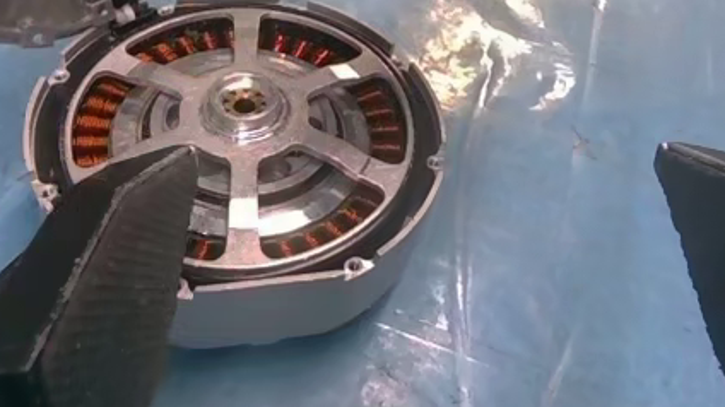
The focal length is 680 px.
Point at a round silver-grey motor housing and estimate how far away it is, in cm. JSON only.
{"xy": [301, 296], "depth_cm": 13.2}
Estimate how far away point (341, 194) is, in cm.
14.7
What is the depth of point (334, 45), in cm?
17.8
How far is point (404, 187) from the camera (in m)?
0.149
